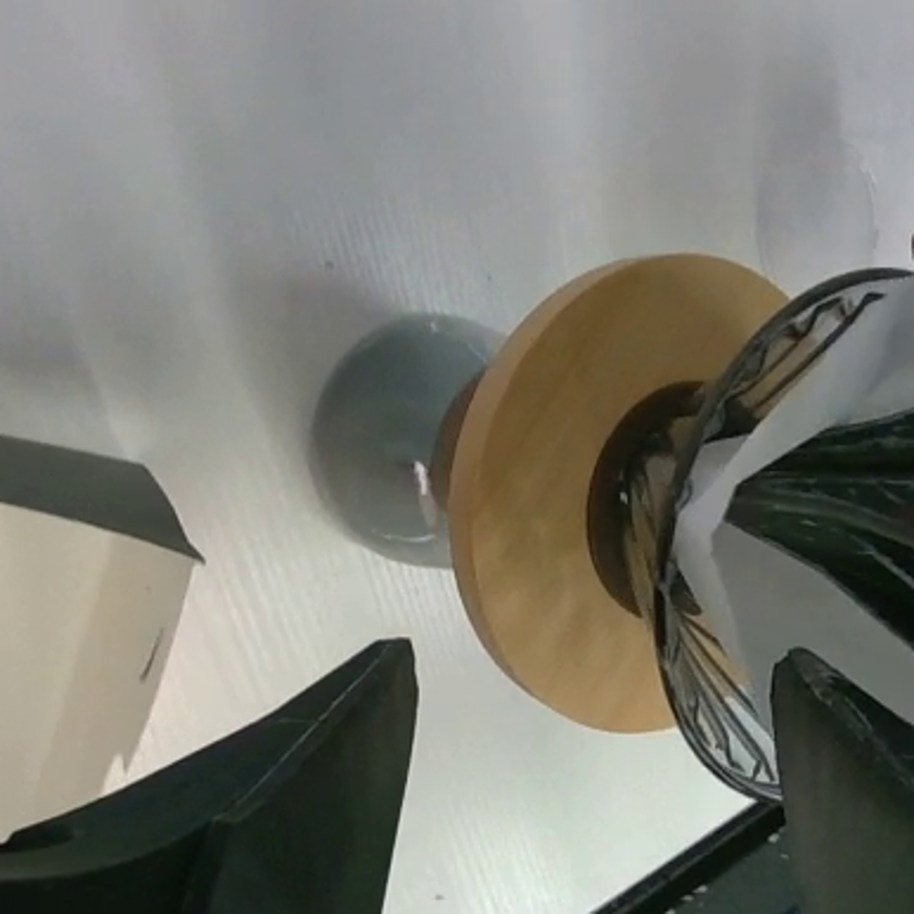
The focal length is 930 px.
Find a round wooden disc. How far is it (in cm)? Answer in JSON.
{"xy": [635, 327], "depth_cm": 21.0}
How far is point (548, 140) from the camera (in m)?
0.342
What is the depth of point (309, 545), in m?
0.322
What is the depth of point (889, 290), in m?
0.162
